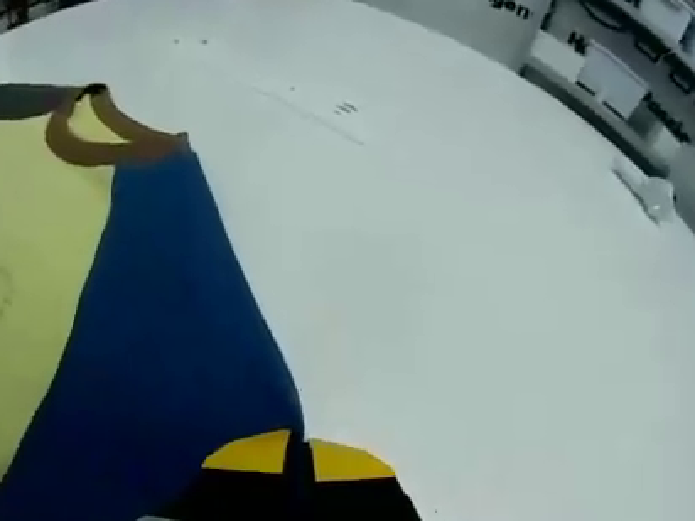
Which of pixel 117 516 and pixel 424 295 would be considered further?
pixel 424 295

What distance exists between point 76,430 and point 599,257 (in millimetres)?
376

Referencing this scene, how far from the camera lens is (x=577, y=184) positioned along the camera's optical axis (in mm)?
349

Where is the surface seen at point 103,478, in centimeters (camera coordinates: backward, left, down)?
(-8.1, 7.8, 7.3)

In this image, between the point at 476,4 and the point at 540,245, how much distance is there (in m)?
2.374

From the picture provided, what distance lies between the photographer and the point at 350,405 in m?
0.133

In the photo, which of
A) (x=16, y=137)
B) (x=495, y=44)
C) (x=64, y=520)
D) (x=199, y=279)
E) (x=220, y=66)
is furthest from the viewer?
(x=495, y=44)

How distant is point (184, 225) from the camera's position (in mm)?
155

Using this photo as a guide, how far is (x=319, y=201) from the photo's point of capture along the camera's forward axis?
19.9 centimetres

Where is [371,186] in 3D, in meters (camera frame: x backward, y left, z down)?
(-0.221, -0.016, -0.046)

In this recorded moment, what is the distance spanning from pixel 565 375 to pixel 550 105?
0.606 m

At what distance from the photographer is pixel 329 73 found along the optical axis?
0.328 m

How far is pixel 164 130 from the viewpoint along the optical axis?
20.7cm

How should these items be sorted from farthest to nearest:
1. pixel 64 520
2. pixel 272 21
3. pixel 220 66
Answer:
pixel 272 21, pixel 220 66, pixel 64 520

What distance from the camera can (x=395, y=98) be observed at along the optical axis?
1.065ft

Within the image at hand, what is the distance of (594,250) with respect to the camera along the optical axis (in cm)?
27.0

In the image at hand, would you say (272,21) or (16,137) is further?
(272,21)

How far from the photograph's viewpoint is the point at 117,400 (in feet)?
0.324

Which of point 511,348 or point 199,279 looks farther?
point 511,348

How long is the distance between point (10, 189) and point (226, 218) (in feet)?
0.470

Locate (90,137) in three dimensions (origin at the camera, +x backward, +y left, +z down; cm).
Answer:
(-18.1, 16.6, -8.5)

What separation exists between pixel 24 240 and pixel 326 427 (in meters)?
0.171

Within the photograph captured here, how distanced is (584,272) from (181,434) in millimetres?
289
